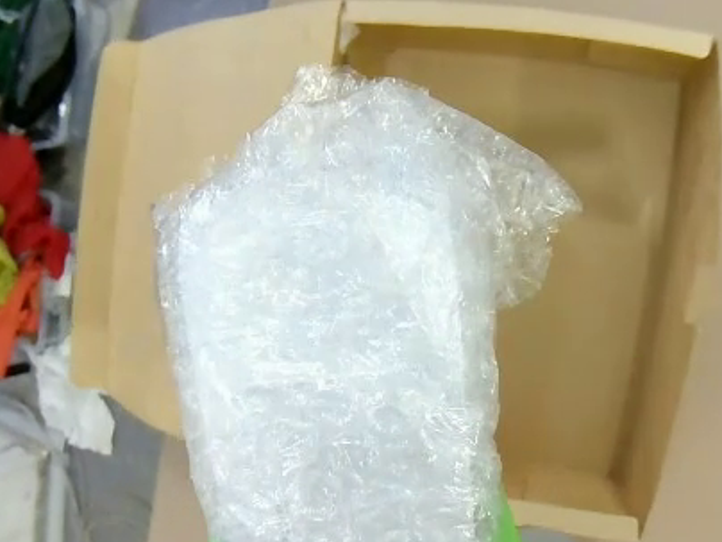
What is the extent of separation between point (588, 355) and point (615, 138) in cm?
12.7

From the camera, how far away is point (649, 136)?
1.137ft

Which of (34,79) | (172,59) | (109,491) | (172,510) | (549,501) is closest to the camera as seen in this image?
(549,501)

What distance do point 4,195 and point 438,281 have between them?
1.50 m

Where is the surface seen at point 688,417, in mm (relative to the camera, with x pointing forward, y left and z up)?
(346, -195, -84)

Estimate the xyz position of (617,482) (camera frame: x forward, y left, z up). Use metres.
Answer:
(0.345, -0.150, -0.121)

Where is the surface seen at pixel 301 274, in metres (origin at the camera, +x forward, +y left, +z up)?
(0.097, 0.009, 0.000)

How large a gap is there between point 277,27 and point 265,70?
0.080 feet

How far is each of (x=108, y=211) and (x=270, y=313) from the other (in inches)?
13.51

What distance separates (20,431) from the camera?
5.148 ft

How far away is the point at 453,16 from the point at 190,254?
23.4cm

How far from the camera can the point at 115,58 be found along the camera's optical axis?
0.40 meters

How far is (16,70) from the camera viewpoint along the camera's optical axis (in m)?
1.32

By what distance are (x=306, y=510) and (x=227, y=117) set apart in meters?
0.28

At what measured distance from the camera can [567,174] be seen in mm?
360

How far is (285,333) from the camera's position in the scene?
0.10m

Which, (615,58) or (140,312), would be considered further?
(140,312)

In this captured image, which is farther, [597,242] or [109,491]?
[109,491]

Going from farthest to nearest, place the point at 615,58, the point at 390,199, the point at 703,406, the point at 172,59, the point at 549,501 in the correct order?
the point at 172,59, the point at 703,406, the point at 615,58, the point at 549,501, the point at 390,199

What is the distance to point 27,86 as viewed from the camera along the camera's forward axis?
1329mm

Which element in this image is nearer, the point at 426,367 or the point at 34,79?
the point at 426,367

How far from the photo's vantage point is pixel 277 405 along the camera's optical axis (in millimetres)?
99

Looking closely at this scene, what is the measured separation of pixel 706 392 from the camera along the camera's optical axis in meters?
0.34
